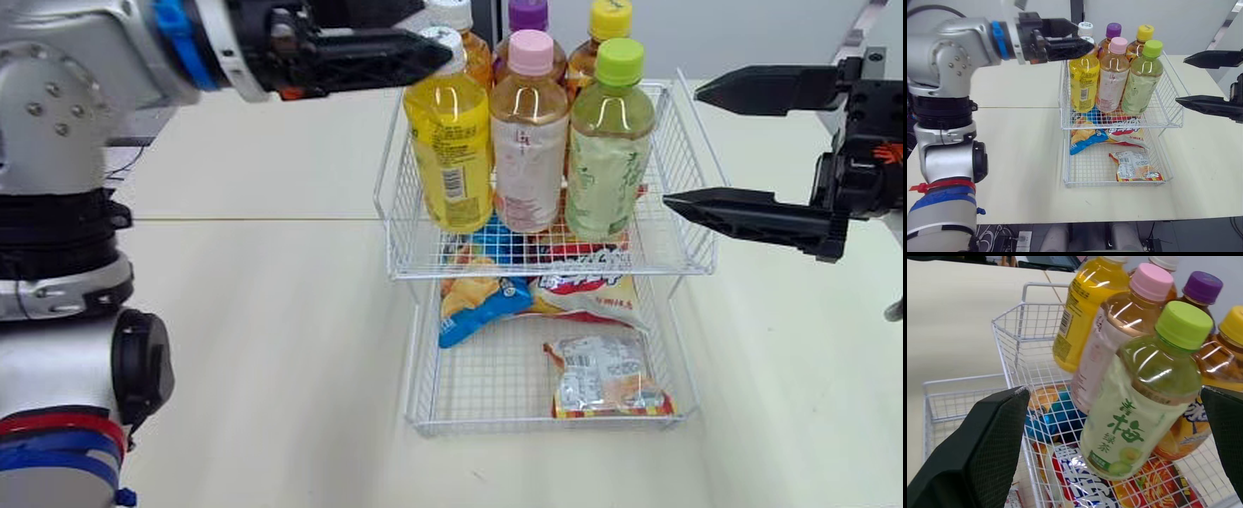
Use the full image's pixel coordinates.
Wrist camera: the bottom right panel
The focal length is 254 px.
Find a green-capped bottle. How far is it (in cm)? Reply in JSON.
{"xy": [1138, 408], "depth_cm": 16.1}
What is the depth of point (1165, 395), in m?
0.152
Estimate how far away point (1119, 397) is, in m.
0.168
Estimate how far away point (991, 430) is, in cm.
6.7
